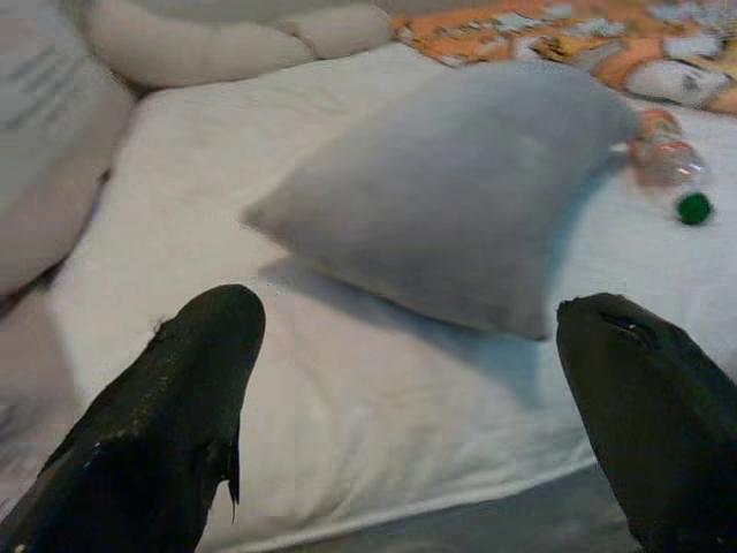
depth of the spot at x=248, y=295: 9.8 cm
the spot at x=471, y=221 camera range: 33.5 cm
depth offset the spot at x=105, y=92 relative to the spot at x=101, y=308: 44.9 cm
the spot at x=595, y=256 depth value: 46.8 cm
the spot at x=291, y=248 depth (from camera): 41.8 cm
viewer distance to the spot at x=597, y=330: 8.6 cm
est. distance the spot at x=248, y=295 to the spot at x=471, y=221: 25.9 cm
